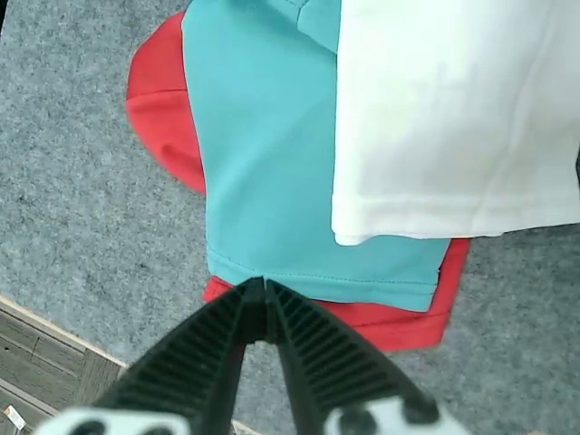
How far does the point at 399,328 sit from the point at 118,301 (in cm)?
19.8

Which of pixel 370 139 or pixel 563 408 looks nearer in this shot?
pixel 370 139

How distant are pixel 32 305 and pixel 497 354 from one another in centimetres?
32.9

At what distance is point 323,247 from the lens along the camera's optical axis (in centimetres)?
21.6

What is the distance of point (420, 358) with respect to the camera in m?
0.256

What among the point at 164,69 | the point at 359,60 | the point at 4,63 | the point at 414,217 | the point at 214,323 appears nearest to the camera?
the point at 214,323

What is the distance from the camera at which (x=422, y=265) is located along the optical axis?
0.728ft

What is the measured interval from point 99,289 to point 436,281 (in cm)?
23.3

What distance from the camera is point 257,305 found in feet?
0.387

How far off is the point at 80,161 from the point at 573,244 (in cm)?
31.7

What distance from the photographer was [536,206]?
209 mm

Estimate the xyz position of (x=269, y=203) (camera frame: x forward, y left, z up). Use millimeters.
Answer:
(209, 10, 7)

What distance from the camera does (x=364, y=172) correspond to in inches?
7.22

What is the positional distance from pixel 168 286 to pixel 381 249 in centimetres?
15.6

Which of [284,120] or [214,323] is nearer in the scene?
[214,323]

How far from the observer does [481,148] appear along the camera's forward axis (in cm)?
18.5

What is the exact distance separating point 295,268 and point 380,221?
5.8cm

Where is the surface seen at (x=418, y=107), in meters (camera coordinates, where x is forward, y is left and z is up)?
(0.173, -0.055, 0.047)

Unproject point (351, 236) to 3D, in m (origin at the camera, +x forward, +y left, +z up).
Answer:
(0.196, -0.030, -0.009)

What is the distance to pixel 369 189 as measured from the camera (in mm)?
187

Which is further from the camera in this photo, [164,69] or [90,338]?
[90,338]

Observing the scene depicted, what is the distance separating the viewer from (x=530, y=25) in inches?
6.74

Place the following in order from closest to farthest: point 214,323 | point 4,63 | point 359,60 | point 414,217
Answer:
point 214,323 < point 359,60 < point 414,217 < point 4,63
